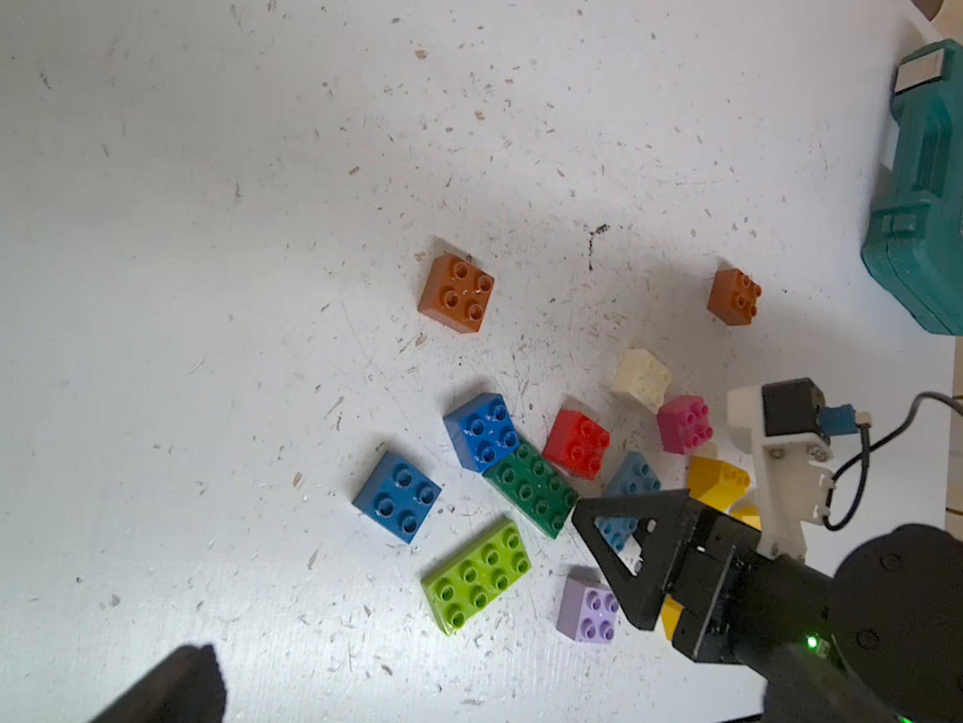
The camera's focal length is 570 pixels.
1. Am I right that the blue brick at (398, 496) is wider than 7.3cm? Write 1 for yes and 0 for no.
0
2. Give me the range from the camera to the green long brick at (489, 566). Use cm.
Approx. 32.6cm
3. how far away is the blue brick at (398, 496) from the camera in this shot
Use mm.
Approx. 290mm
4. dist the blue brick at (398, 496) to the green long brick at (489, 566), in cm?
Approx. 7.5cm
